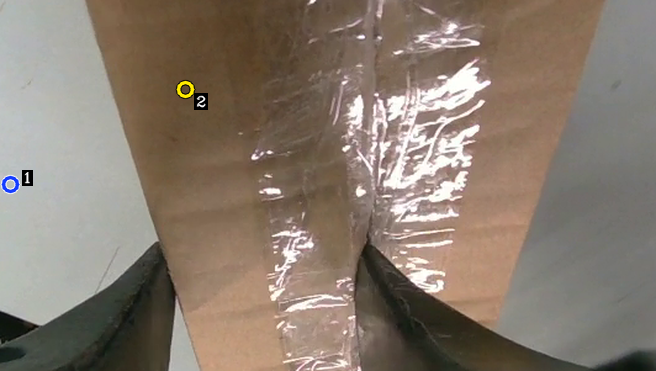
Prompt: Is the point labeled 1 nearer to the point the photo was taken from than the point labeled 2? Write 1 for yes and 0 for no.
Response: 0

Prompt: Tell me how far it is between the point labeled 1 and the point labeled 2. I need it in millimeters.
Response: 165 millimetres

